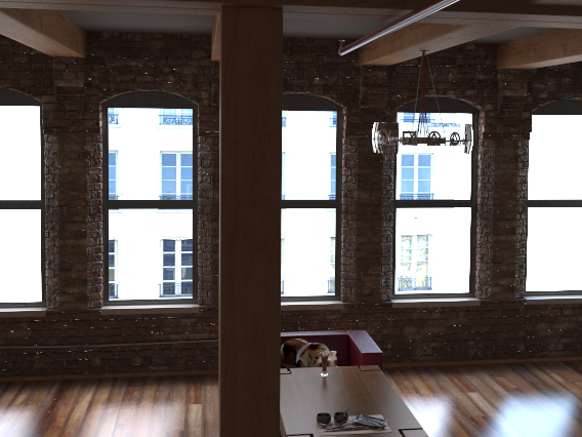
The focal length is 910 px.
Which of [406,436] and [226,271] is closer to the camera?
[226,271]

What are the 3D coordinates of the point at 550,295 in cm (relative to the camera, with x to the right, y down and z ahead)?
(284, 85, 977)

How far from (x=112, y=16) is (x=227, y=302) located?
13.0 ft

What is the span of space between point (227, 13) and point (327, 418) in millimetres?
2940

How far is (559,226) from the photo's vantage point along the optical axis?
31.9ft

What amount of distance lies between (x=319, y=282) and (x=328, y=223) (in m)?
0.63

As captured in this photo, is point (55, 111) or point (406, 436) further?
point (55, 111)

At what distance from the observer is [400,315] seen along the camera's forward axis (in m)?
9.49

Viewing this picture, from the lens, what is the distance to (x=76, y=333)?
9.19 meters

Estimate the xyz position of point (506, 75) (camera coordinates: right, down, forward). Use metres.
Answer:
(2.21, -1.46, 9.11)

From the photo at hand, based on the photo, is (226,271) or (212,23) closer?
(226,271)

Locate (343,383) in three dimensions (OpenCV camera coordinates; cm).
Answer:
(41, 126, 702)

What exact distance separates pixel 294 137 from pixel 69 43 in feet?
8.51

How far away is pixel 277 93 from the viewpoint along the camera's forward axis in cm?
436

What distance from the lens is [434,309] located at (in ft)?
31.2

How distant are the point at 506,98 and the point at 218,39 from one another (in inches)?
150

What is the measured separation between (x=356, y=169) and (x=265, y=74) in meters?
5.01

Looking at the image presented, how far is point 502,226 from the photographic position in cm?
950

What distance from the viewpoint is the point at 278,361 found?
4505mm

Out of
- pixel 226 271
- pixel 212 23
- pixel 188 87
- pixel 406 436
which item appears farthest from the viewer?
pixel 188 87

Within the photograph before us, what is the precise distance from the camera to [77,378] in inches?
363

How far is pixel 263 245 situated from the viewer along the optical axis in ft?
14.6

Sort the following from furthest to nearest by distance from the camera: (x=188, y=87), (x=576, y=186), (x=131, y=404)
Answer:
(x=576, y=186) → (x=188, y=87) → (x=131, y=404)
